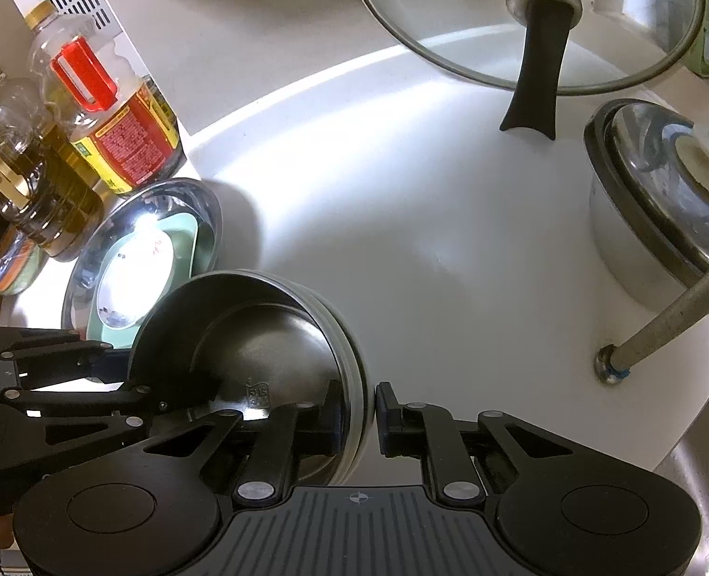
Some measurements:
**Question:** What's the depth to pixel (421, 326)?
[A] 457 millimeters
[B] 69 millimeters
[C] 243 millimeters
[D] 129 millimeters
**Answer:** [C]

**Question:** Need depth of pixel (358, 2) from the camera.
[A] 129 millimeters
[B] 89 millimeters
[C] 274 millimeters
[D] 188 millimeters
**Answer:** [C]

**Question:** What distance separates pixel (570, 435) from the camera?
[A] 122 millimeters
[B] 187 millimeters
**Answer:** [B]

**Question:** Under 400 millimeters from the camera, pixel (409, 347)?
[A] Yes
[B] No
**Answer:** [A]

**Question:** is the camera less than 490 millimeters away from pixel (527, 402)
[A] Yes
[B] No
**Answer:** [A]

